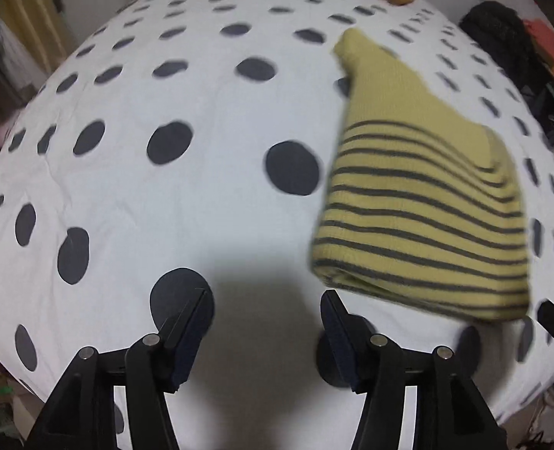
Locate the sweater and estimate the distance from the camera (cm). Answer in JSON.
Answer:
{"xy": [419, 204], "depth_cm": 16.2}

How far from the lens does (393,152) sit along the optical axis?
0.17 metres

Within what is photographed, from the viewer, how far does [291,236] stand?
0.20 metres

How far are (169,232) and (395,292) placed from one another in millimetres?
195

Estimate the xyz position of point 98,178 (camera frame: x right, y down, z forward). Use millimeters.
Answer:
(-207, -56, 216)

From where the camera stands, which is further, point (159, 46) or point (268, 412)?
point (159, 46)

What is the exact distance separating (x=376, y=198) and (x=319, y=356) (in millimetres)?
132

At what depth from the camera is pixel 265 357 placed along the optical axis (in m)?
0.17

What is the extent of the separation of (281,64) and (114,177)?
0.28 metres

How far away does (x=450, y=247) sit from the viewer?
155mm

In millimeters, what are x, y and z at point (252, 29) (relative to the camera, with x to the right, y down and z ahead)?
(-40, -381, 343)

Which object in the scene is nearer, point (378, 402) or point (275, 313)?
point (378, 402)

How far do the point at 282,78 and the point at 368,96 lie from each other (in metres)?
0.14

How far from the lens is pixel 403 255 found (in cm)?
15.5

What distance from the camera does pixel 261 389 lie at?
157 mm

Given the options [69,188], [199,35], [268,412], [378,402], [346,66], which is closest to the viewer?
[378,402]

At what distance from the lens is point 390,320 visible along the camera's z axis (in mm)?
179

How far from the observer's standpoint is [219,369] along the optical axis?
6.35 inches
